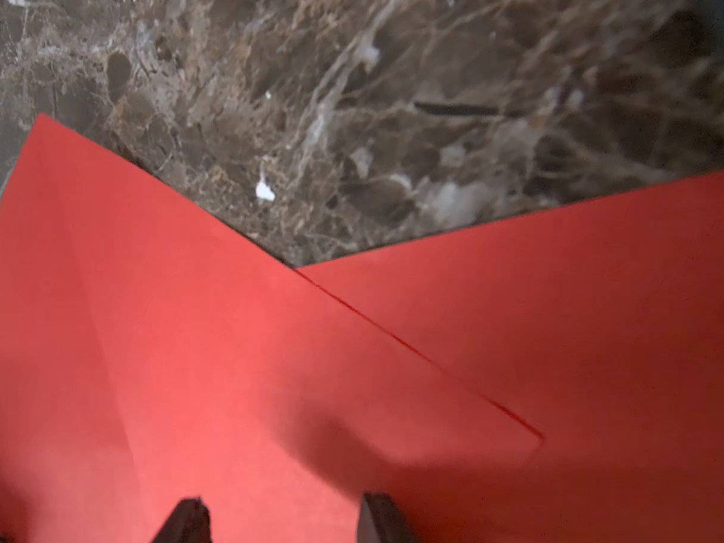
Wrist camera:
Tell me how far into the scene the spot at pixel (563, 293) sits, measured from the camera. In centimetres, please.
approximately 8.3 centimeters

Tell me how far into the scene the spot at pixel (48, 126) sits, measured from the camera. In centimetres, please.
approximately 16.1 centimeters

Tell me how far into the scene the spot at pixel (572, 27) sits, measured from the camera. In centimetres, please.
approximately 8.4 centimeters

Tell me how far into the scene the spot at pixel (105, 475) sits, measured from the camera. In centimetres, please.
approximately 13.3 centimeters

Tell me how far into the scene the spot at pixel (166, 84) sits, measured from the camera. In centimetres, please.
approximately 13.0 centimeters

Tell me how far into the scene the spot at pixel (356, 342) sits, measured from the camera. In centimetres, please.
approximately 9.9 centimeters

